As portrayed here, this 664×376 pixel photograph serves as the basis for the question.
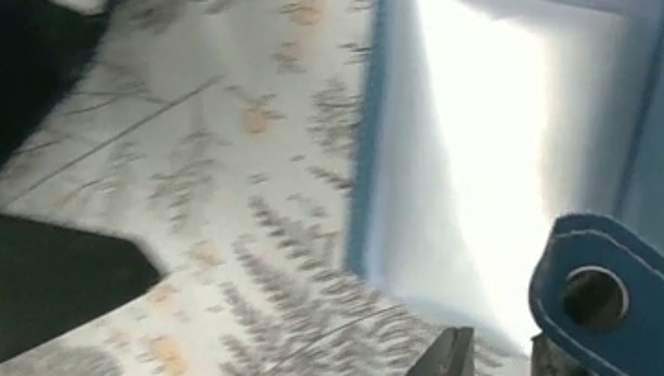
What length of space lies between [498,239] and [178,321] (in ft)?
0.499

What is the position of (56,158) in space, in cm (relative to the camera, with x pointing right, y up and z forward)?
(-10.2, 1.0, 33.6)

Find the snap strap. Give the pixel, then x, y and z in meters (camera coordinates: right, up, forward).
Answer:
[657, 321], at (0.052, -0.021, 0.121)

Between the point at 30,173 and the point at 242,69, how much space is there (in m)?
0.125

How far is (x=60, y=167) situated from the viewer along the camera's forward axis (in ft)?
1.106

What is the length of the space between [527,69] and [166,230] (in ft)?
0.536

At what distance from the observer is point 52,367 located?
376mm

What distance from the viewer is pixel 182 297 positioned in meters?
0.312

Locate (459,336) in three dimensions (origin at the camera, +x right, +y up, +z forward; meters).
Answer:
(0.022, -0.026, 0.136)

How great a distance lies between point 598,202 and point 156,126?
0.168 m

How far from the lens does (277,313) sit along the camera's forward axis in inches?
11.20

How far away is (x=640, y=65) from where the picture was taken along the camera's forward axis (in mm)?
175

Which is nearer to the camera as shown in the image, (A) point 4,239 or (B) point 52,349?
(A) point 4,239

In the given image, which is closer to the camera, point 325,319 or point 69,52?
point 69,52

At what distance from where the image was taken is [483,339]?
23.4 centimetres

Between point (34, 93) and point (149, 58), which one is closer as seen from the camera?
point (34, 93)

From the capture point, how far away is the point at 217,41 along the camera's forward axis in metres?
0.271

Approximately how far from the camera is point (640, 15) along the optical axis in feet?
0.578
